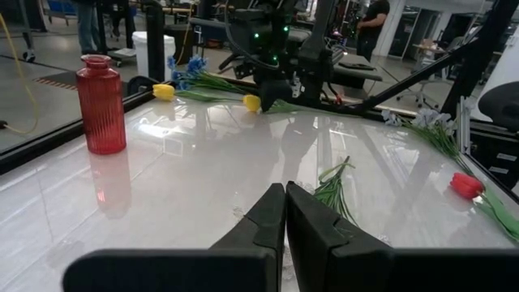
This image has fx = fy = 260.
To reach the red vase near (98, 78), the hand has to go left.
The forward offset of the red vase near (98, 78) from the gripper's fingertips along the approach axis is 25.3 cm.
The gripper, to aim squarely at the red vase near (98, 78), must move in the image up.
